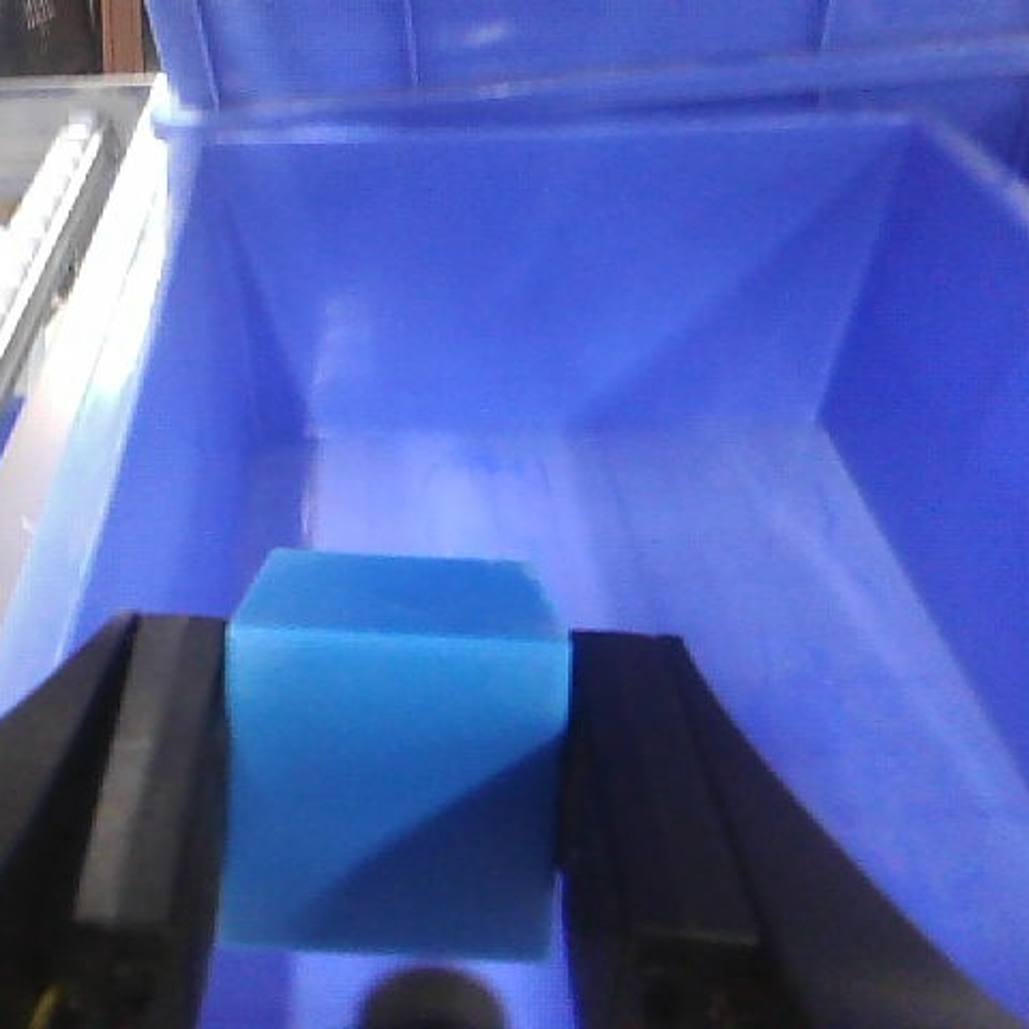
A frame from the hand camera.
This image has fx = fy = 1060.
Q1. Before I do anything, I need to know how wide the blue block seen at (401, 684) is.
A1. 3.2 centimeters.

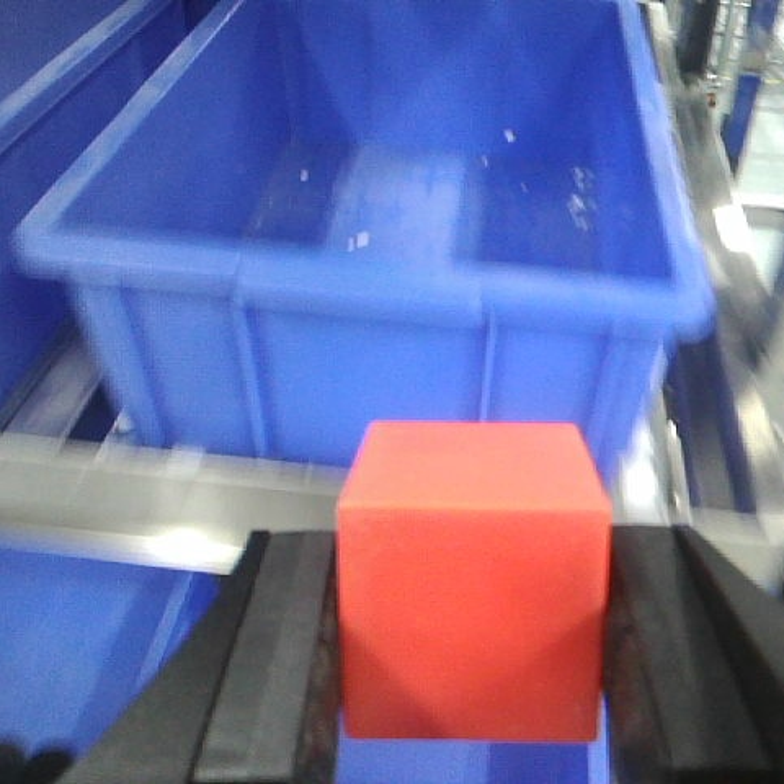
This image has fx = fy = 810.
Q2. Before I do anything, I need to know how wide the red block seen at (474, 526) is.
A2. 3.4 centimeters.

